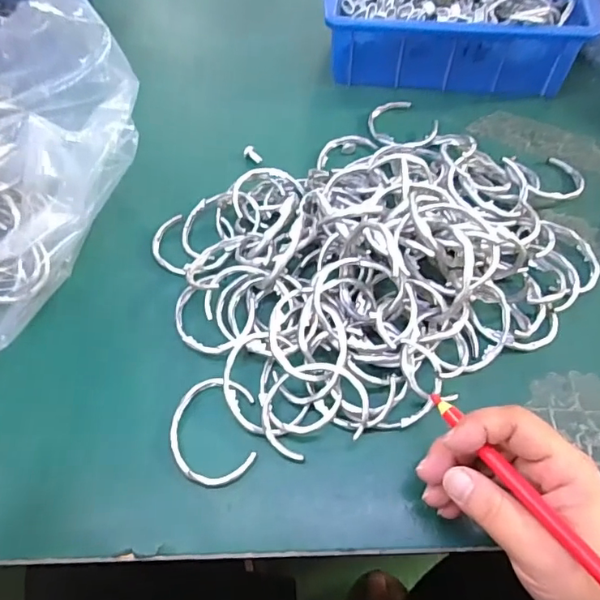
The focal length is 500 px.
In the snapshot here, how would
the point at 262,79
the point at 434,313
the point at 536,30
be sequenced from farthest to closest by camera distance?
the point at 262,79, the point at 536,30, the point at 434,313

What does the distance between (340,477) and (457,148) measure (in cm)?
28.5

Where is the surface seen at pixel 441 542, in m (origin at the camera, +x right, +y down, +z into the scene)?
(0.083, 0.141, 0.297)

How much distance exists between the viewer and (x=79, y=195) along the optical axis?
37.1 centimetres

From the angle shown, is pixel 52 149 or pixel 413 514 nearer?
pixel 413 514

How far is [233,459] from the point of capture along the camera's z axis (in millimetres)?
316

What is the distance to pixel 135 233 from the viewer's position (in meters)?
0.418

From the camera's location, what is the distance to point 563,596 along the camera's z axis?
9.28 inches

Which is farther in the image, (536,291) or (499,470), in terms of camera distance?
(536,291)

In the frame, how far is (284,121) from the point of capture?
495 millimetres

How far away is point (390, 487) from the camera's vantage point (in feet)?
1.024

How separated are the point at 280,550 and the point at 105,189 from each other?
0.936 feet

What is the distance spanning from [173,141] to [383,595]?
0.697 metres

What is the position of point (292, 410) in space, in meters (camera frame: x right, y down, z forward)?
(-0.005, 0.073, 0.334)

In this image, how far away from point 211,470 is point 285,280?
0.138 meters

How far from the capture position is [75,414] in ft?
1.130

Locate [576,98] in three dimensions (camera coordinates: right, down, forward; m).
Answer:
(0.268, -0.195, 0.479)

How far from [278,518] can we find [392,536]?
0.222ft

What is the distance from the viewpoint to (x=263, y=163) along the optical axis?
45.0 cm

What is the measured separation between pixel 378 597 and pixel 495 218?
621 millimetres

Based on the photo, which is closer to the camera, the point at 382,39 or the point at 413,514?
the point at 413,514

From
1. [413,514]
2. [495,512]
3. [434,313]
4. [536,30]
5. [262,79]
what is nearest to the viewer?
[495,512]

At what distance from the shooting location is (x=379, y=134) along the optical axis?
457 millimetres
